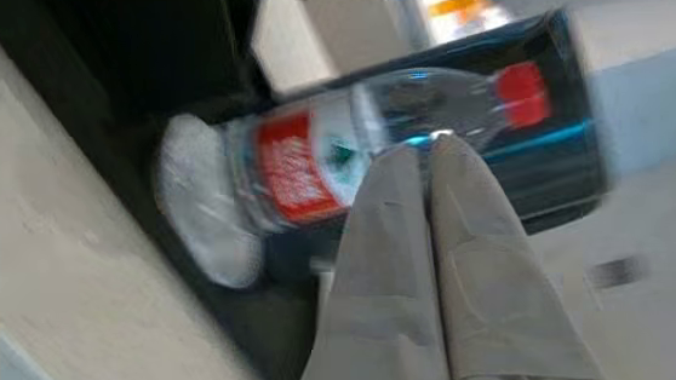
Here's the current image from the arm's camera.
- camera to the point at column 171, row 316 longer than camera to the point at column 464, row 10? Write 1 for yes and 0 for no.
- 0
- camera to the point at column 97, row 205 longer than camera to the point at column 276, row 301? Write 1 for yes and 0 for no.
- 0
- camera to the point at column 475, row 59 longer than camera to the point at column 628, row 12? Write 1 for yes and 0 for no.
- 0
